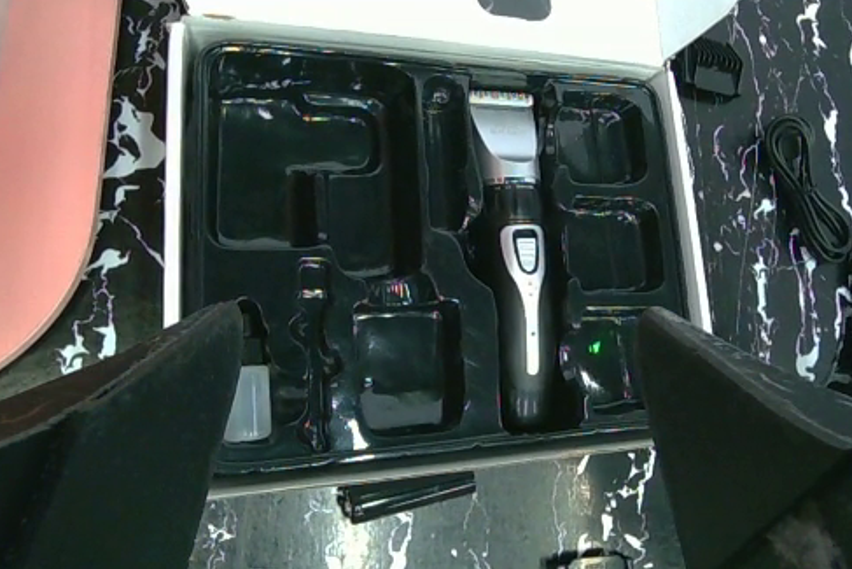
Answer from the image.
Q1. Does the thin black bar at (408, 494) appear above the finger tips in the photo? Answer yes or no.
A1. No

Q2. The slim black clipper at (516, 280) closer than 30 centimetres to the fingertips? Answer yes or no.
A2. Yes

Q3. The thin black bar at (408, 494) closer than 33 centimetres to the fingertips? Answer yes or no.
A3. Yes

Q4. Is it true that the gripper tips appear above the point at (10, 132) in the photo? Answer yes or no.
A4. No

